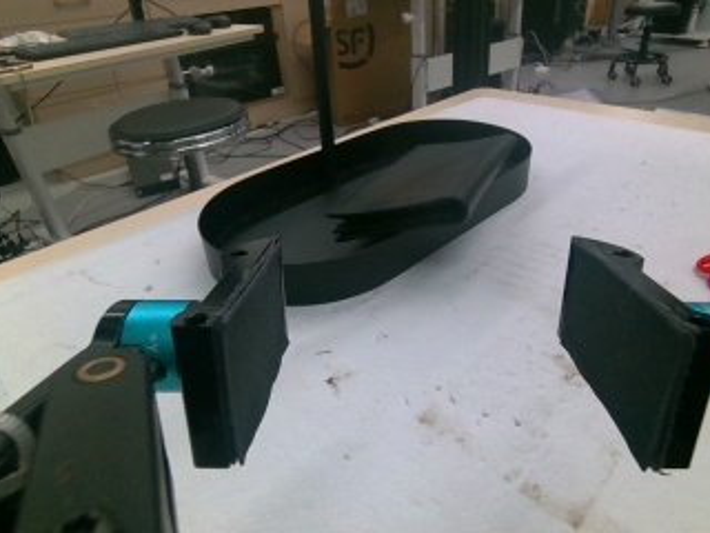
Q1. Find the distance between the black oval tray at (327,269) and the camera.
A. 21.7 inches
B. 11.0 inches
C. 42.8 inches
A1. B.

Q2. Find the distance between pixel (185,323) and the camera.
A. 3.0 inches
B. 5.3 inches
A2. A.

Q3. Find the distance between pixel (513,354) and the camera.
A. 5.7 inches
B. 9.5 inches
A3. B.

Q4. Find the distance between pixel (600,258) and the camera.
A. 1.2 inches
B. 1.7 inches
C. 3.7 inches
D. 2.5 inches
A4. C.

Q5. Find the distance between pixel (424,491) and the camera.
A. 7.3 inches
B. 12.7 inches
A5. A.

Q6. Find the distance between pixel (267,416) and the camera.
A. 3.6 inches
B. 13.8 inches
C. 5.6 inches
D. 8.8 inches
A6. D.

